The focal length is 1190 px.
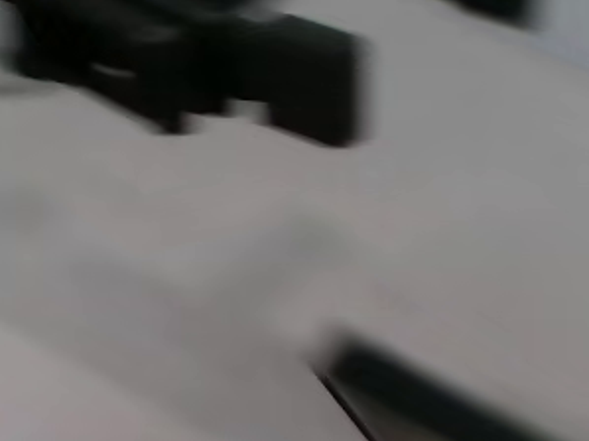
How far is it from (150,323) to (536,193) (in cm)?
19.8

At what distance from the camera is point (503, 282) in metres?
0.50

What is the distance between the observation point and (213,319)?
0.49m

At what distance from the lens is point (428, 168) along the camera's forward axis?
0.59 m

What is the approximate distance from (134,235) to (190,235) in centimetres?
2.6

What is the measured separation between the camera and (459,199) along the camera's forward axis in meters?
0.56

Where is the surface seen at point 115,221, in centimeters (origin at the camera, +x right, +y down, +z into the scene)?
(-8.5, 0.0, 56.1)

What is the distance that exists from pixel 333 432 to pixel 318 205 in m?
0.16

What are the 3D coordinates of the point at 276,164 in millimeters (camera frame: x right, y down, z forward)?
(-9, -28, 597)

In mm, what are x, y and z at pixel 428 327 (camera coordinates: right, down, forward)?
(54, 43, 479)

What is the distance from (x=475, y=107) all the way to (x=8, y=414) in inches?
12.31

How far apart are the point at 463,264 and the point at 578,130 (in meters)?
0.14

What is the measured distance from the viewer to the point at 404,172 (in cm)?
58.7

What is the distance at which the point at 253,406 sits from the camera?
444 millimetres

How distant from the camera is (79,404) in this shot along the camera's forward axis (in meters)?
0.45

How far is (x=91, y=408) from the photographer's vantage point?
0.45 meters

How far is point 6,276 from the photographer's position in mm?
529
